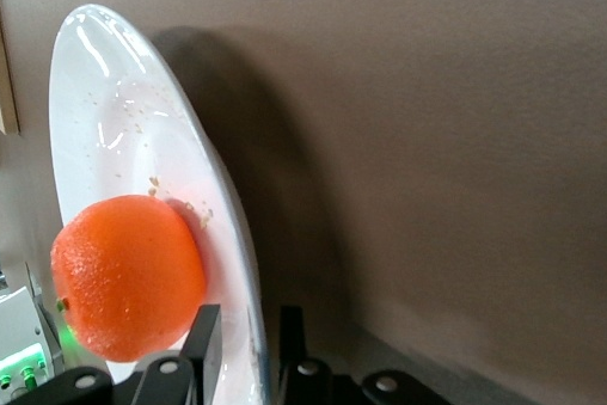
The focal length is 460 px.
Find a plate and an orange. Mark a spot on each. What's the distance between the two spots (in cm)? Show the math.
Plate: at (128, 135), depth: about 25.0 cm
Orange: at (126, 261), depth: about 18.9 cm
Gap across the image: about 5.9 cm
Depth gap = 25.0 - 18.9 = 6.1 cm
Distance = sqrt(gap across the image^2 + depth gap^2) = sqrt(5.9^2 + 6.1^2) = 8.5 cm
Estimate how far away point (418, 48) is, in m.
0.113
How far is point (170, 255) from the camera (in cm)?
19.7
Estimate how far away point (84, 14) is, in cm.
19.0
